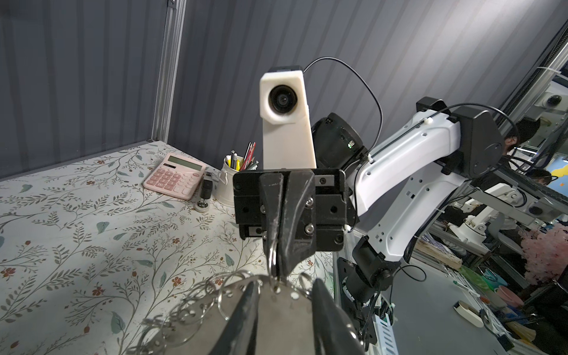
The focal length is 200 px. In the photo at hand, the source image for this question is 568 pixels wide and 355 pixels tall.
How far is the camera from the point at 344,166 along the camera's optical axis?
10.30 inches

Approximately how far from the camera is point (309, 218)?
160 millimetres

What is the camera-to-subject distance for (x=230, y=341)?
0.203ft

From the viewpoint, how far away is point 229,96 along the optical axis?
69.3 centimetres

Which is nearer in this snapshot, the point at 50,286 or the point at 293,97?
the point at 293,97

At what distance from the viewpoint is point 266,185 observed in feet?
0.50

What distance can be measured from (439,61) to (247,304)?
74.7 centimetres

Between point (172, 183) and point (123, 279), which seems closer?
point (123, 279)

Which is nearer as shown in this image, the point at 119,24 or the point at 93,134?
the point at 119,24

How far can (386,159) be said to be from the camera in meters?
0.30

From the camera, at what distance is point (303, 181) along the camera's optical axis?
0.505 ft

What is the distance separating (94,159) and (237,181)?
0.59 metres

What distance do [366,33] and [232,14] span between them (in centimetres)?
40.2

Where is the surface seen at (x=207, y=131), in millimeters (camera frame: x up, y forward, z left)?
(163, 751, 288)

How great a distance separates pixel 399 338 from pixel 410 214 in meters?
0.28

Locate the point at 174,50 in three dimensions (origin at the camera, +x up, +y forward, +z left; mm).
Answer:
(395, 659, 361)

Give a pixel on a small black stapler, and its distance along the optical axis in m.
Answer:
[205,191], 0.517 m

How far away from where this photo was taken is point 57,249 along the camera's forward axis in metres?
0.33
